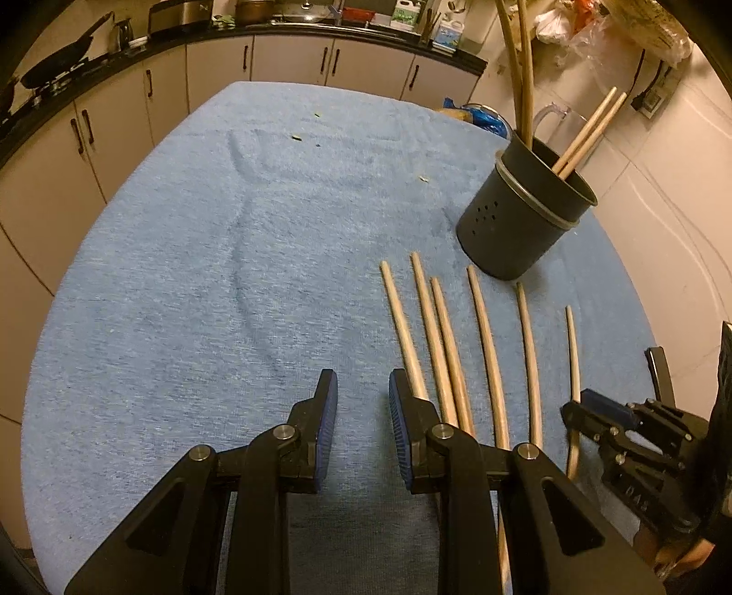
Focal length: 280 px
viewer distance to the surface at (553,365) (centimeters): 17.9
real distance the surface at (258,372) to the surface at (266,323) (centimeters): 2.7
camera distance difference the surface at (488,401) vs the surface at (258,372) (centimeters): 2.1
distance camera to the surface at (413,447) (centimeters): 7.5
